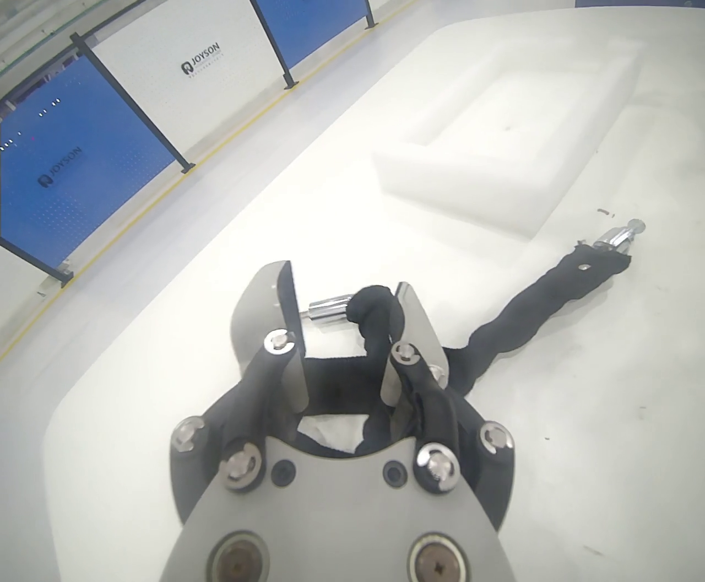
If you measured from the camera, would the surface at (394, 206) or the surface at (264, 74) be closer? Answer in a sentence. The surface at (394, 206) is in front.
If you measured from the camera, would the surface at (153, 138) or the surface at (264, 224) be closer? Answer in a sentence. The surface at (264, 224) is in front.
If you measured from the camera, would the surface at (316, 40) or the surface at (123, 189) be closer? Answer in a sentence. The surface at (123, 189) is in front.
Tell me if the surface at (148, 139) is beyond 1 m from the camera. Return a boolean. True
